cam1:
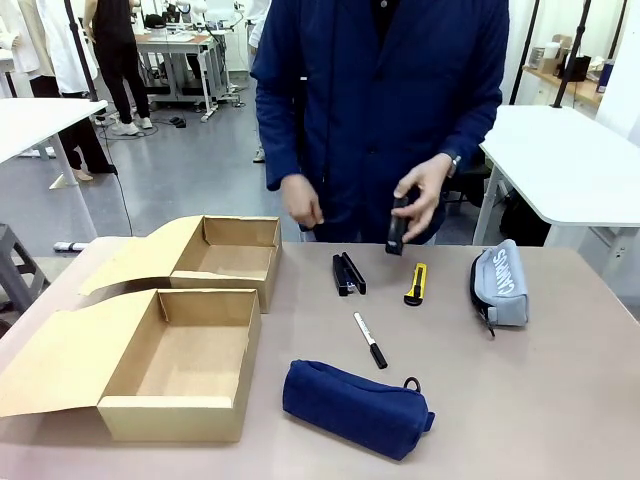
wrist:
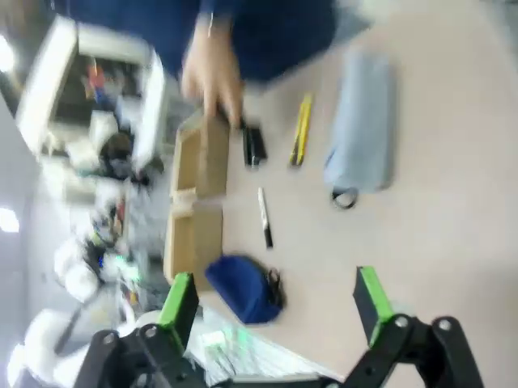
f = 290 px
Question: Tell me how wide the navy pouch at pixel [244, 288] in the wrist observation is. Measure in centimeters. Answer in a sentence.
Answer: Side to side, the width of the navy pouch at pixel [244, 288] in the wrist observation is about 11.8 cm.

